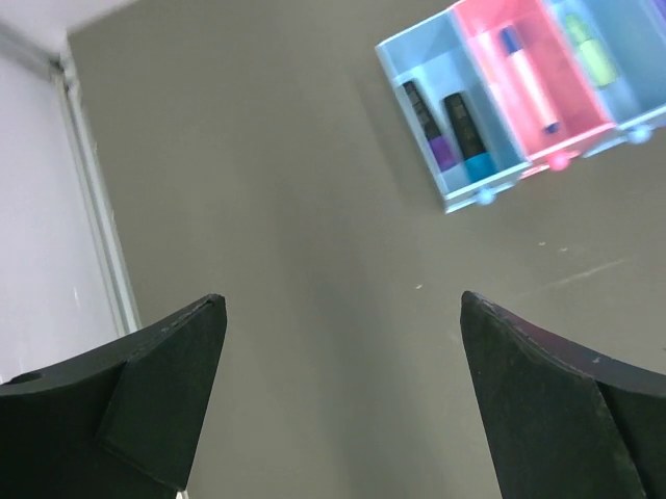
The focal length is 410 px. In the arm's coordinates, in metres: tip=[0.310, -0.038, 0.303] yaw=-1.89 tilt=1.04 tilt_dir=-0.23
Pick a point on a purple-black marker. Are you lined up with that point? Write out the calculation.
Purple-black marker: at (444, 156)
Going straight down, the gripper lands at: (389, 310)
Offset right in the image ≈ 0.062 m
Offset up in the image ≈ 0.155 m
Image right, in the arm's axes = (cos(yaw), sin(yaw)) = (cos(-1.89), sin(-1.89)) = (-0.314, -0.949)
Image up, in the arm's axes = (-sin(yaw), cos(yaw)) = (0.949, -0.314)
Move = offset right · image right + offset up · image up = 0.062 · (-0.314, -0.949) + 0.155 · (0.949, -0.314) = (0.128, -0.108) m
Target = tip + move = (0.310, -0.038) + (0.128, -0.108) = (0.438, -0.146) m
Distance to move = √(0.128² + (-0.108)²) = 0.167 m
Lined up (within 0.02 m)? 0.167 ≥ 0.02, so no
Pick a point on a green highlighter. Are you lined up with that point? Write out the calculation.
Green highlighter: at (599, 67)
Going straight down, the gripper lands at: (389, 310)
Offset right in the image ≈ 0.220 m
Offset up in the image ≈ 0.242 m
Image right, in the arm's axes = (cos(yaw), sin(yaw)) = (cos(-1.89), sin(-1.89)) = (-0.314, -0.949)
Image up, in the arm's axes = (-sin(yaw), cos(yaw)) = (0.949, -0.314)
Move = offset right · image right + offset up · image up = 0.220 · (-0.314, -0.949) + 0.242 · (0.949, -0.314) = (0.161, -0.285) m
Target = tip + move = (0.310, -0.038) + (0.161, -0.285) = (0.471, -0.323) m
Distance to move = √(0.161² + (-0.285)²) = 0.327 m
Lined up (within 0.02 m)? 0.327 ≥ 0.02, so no
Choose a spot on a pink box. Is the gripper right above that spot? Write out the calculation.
Pink box: at (558, 80)
Going straight down, the gripper lands at: (389, 310)
Offset right in the image ≈ 0.166 m
Offset up in the image ≈ 0.209 m
Image right, in the arm's axes = (cos(yaw), sin(yaw)) = (cos(-1.89), sin(-1.89)) = (-0.314, -0.949)
Image up, in the arm's axes = (-sin(yaw), cos(yaw)) = (0.949, -0.314)
Move = offset right · image right + offset up · image up = 0.166 · (-0.314, -0.949) + 0.209 · (0.949, -0.314) = (0.146, -0.223) m
Target = tip + move = (0.310, -0.038) + (0.146, -0.223) = (0.456, -0.261) m
Distance to move = √(0.146² + (-0.223)²) = 0.267 m
Lined up (within 0.02 m)? 0.267 ≥ 0.02, so no
